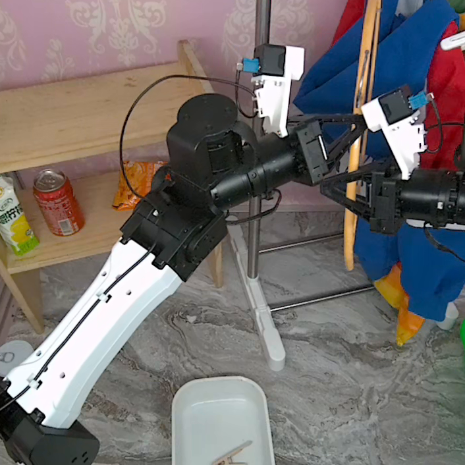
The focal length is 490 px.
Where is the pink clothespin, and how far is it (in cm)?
(224, 462), 83.6 cm
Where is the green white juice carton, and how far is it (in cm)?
(0, 194), 77.2 cm
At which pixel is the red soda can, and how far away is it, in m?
(57, 199), 0.819 m
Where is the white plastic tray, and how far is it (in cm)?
(224, 452), 85.2 cm
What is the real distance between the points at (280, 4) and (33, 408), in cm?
77.8
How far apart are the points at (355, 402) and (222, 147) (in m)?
0.65
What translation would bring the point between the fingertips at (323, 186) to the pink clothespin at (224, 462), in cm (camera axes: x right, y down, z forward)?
-12.6, 43.7, 23.7
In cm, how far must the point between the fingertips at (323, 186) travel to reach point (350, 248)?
9.0
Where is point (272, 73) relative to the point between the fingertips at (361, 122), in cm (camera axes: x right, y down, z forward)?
-10.6, -3.5, -5.8
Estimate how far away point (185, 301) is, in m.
1.06
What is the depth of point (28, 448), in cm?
41.6
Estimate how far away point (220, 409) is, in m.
0.91
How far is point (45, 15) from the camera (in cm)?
89.1
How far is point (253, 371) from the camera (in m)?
0.95
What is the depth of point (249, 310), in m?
1.03
